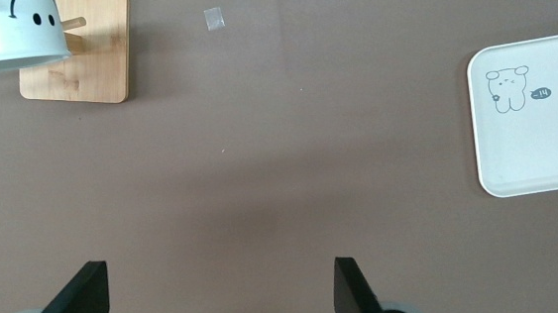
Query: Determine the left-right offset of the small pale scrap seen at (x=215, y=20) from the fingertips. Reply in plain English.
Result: Lining my fingers up with the small pale scrap seen at (x=215, y=20) takes a sideways move of 37 millimeters to the left.
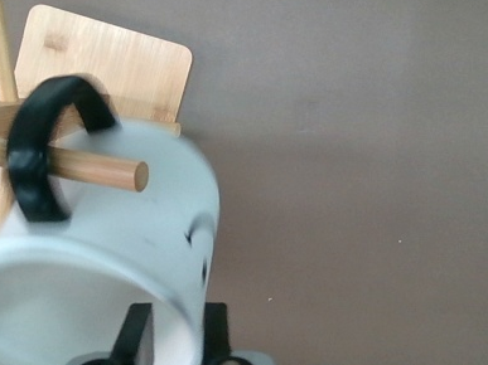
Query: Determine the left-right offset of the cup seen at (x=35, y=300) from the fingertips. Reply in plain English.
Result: Lining my fingers up with the cup seen at (x=35, y=300) takes a sideways move of 53 millimeters to the left.
